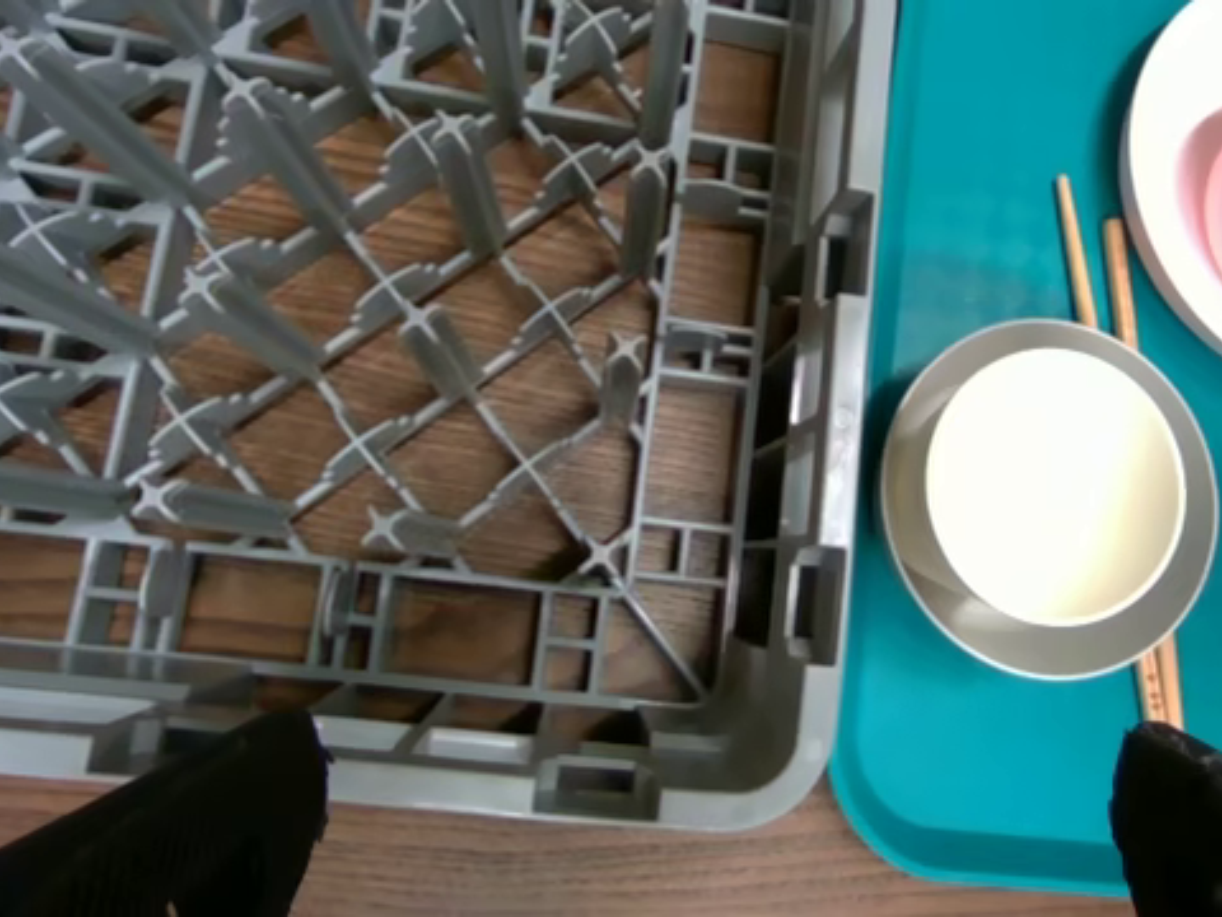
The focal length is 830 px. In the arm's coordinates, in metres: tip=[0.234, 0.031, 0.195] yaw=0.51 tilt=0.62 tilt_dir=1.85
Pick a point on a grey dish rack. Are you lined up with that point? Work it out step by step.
Grey dish rack: pixel (670, 739)
Spot straight below the gripper: (630, 638)
Gap right in the image ≈ 0.010 m
Gap up in the image ≈ -0.025 m
Image right, in the arm's axes = (cos(yaw), sin(yaw)) = (cos(0.51), sin(0.51)) = (0.873, 0.488)
Image up, in the arm's axes = (-sin(yaw), cos(yaw)) = (-0.488, 0.873)
Move = gap right · image right + gap up · image up = 0.010 · (0.873, 0.488) + (-0.025) · (-0.488, 0.873) = (0.021, -0.017) m
New position = tip + move = (0.234, 0.031) + (0.021, -0.017) = (0.255, 0.014) m
Distance to move = √(0.021² + (-0.017)²) = 0.027 m
Lined up (within 0.02 m)? 0.027 ≥ 0.02, so no
